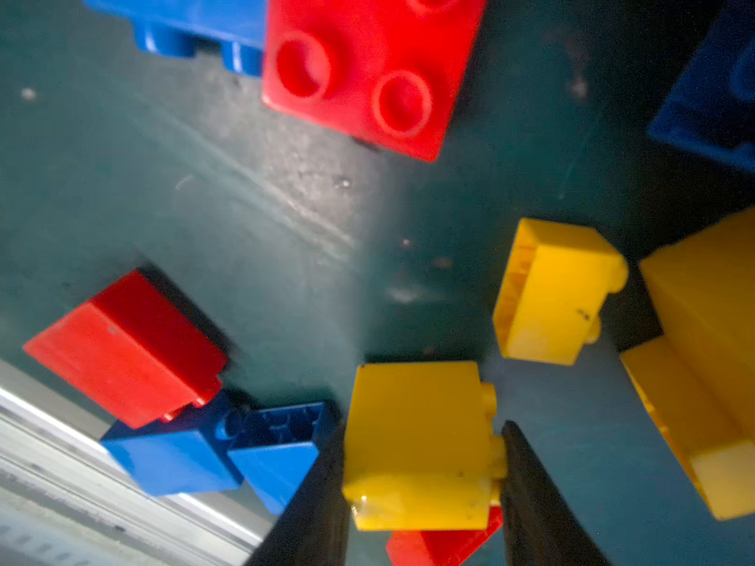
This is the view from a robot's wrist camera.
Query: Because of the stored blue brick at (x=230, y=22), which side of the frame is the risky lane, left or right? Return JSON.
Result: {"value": "left"}
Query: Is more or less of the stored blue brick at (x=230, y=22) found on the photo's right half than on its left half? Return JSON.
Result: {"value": "less"}
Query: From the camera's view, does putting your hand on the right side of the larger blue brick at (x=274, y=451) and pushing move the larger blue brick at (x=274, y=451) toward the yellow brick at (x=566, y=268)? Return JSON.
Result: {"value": "no"}
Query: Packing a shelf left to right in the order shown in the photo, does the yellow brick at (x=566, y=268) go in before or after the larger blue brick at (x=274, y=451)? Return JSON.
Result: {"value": "after"}
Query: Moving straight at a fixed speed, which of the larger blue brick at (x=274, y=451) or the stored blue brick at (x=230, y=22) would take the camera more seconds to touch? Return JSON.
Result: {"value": "the larger blue brick"}
